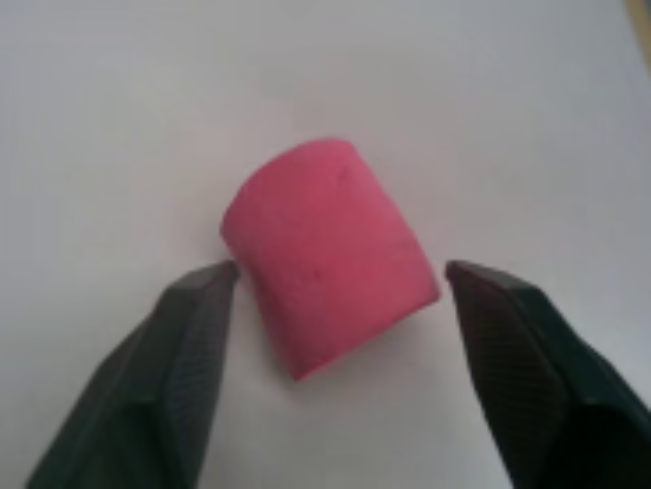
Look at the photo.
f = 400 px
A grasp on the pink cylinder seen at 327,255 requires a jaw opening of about 4.2 centimetres.
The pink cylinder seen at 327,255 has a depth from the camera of 9.1 centimetres.
